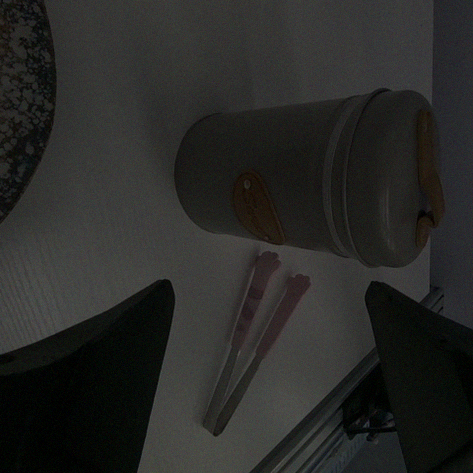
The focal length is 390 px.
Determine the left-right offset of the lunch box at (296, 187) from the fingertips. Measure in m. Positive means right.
+0.012
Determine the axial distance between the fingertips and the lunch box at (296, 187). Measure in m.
0.087
